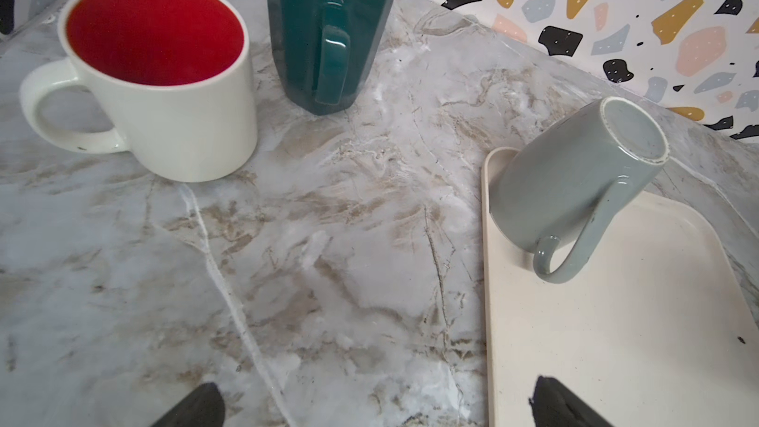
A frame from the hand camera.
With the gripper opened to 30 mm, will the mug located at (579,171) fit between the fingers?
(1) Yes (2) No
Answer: (2) No
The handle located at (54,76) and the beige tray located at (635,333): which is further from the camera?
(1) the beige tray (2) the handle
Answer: (1) the beige tray
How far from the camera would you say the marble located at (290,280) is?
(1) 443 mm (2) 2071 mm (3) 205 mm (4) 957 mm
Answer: (3) 205 mm
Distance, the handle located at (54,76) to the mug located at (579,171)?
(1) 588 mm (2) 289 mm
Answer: (2) 289 mm
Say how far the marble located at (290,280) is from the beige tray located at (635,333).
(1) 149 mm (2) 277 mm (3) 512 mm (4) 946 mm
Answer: (2) 277 mm
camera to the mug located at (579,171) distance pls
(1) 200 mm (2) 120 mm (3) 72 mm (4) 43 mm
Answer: (1) 200 mm
